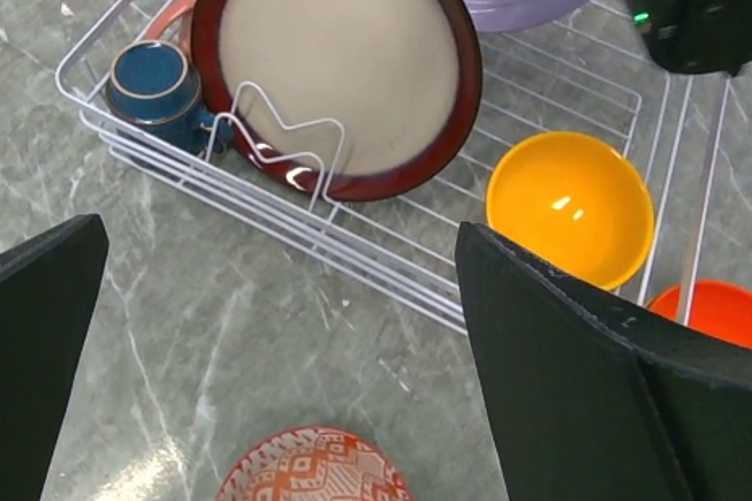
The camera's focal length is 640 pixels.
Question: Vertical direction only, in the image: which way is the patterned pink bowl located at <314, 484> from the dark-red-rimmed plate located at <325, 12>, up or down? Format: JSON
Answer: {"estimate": "down"}

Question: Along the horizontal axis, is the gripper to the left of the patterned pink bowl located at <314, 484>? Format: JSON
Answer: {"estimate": true}

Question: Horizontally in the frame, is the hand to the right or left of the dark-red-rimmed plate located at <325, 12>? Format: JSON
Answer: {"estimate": "left"}

